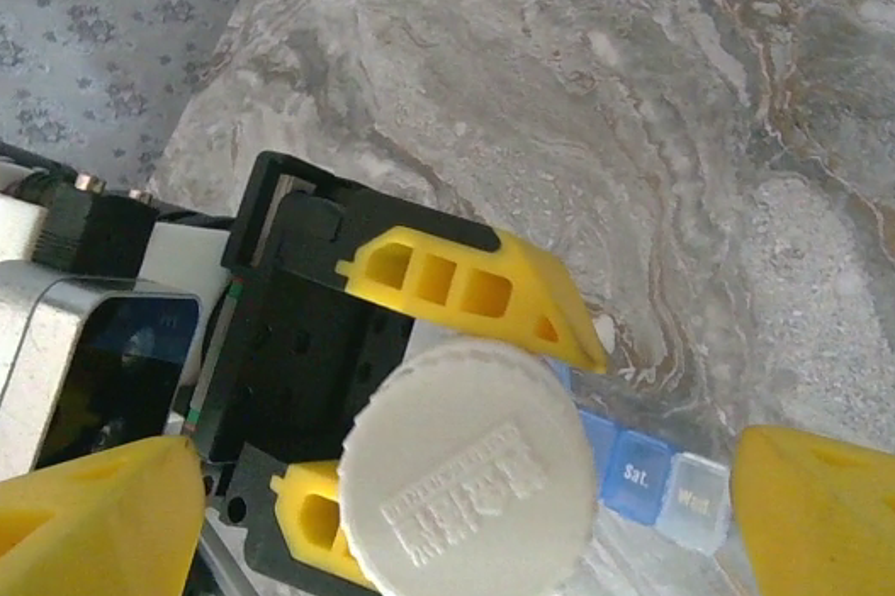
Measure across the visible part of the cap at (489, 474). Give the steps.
Actual size ≈ 4.1 cm
Opposite edges: (342, 526), (587, 440)
Size in the image = √((587 − 342)² + (526 − 440)²) = 260 px
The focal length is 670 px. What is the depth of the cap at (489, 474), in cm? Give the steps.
Depth = focal length × actual size ÷ size in the image = 670 × 4.1 ÷ 260 = 10.6 cm
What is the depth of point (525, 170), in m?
0.435
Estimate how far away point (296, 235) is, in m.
0.167
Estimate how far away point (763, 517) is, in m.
0.086
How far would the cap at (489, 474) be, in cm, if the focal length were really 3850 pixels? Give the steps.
Depth = focal length × actual size ÷ size in the image = 3850 × 4.1 ÷ 260 = 60.7 cm
